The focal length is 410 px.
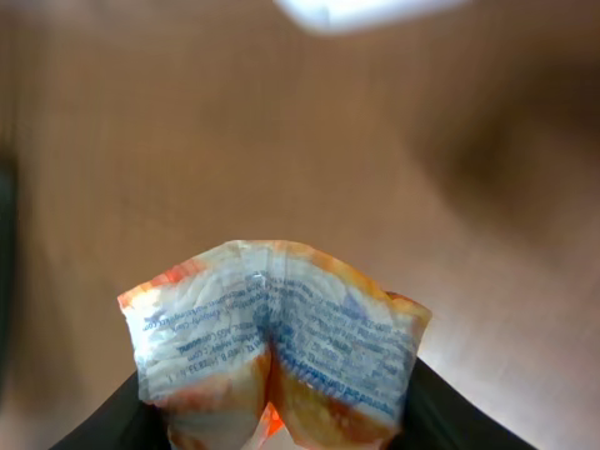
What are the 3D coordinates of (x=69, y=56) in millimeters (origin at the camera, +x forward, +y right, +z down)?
(362, -216, -158)

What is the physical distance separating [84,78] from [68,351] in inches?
10.24

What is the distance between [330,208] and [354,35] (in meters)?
0.084

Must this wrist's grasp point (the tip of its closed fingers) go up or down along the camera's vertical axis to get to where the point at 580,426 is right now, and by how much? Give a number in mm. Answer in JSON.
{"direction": "down", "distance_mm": 37}

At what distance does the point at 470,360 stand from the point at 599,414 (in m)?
0.042

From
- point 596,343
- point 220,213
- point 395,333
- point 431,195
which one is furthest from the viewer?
point 220,213

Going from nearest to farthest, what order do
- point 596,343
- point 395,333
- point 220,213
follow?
point 395,333
point 596,343
point 220,213

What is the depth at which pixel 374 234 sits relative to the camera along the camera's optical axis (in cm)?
19.4

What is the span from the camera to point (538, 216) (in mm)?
156

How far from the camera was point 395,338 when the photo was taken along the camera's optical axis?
0.236ft

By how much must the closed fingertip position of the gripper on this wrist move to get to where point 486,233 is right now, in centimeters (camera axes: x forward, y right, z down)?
(7.2, 8.2, -3.1)

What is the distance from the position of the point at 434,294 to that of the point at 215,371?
12.8 cm

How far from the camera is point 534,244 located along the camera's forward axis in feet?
0.517

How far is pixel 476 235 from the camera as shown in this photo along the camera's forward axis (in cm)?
16.9

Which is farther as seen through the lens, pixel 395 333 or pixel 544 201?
pixel 544 201

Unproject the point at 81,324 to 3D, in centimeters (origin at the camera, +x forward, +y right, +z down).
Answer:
(36.0, -20.2, 9.2)

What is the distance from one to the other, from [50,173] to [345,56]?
0.335 metres

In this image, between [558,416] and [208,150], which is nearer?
[558,416]

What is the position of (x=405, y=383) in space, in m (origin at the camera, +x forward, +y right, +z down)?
(0.073, 0.018, 0.028)

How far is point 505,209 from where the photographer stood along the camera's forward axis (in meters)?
0.162

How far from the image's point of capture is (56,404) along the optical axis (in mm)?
398

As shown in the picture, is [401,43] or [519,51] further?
[401,43]

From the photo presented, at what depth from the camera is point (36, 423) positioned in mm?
429

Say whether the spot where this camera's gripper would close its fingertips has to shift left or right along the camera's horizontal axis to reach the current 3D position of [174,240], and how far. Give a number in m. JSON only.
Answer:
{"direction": "left", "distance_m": 0.080}

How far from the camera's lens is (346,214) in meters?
0.202

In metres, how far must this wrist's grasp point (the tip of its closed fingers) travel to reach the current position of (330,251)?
0.117

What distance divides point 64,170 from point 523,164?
377 millimetres
